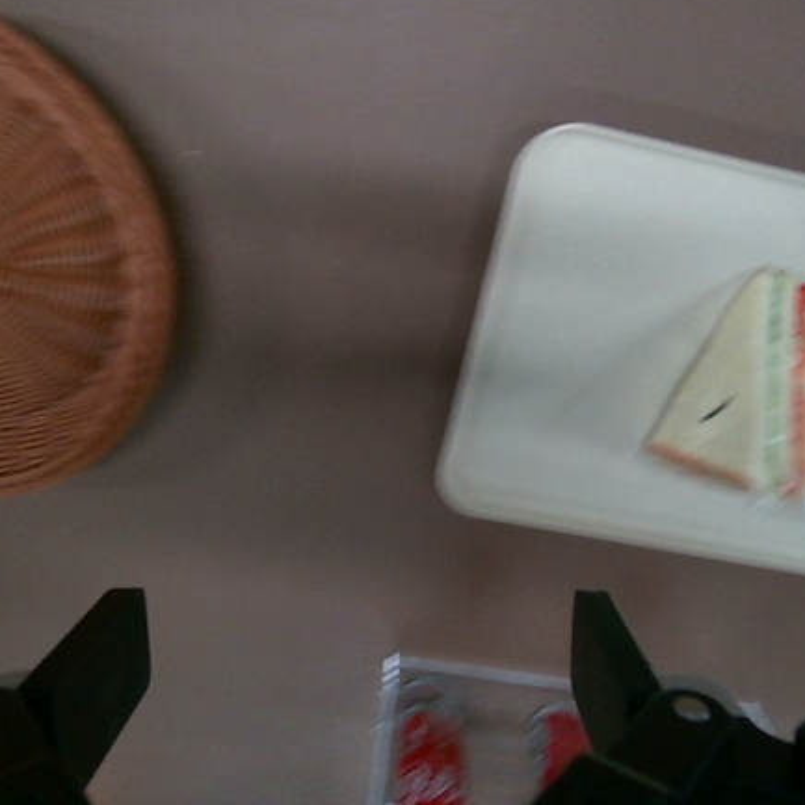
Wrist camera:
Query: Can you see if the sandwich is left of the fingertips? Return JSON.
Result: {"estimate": false}
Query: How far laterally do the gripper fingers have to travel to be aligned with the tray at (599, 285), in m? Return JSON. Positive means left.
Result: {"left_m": -0.126}
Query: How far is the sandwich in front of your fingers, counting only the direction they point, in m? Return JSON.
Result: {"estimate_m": 0.267}
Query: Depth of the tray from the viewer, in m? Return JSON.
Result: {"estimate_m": 0.448}
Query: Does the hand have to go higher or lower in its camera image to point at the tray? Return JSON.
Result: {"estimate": "up"}
